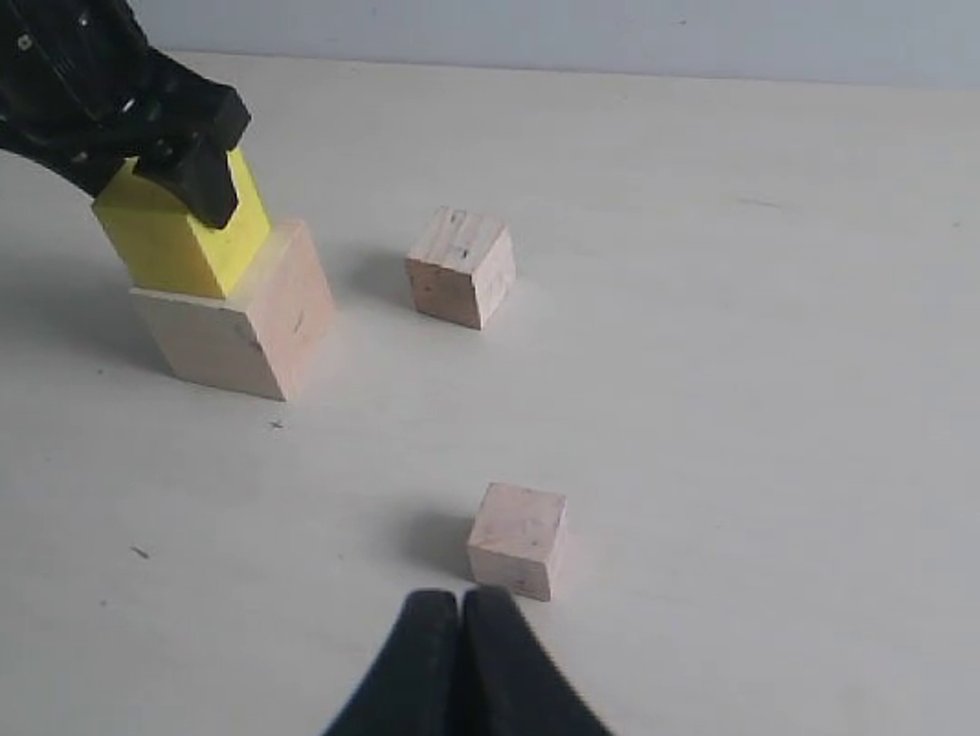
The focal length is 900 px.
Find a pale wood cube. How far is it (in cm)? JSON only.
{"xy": [461, 267], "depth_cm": 53.6}
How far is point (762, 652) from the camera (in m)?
0.42
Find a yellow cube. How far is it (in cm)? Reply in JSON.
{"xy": [177, 256], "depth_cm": 48.8}
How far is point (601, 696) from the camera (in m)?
0.42
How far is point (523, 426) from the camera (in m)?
0.52
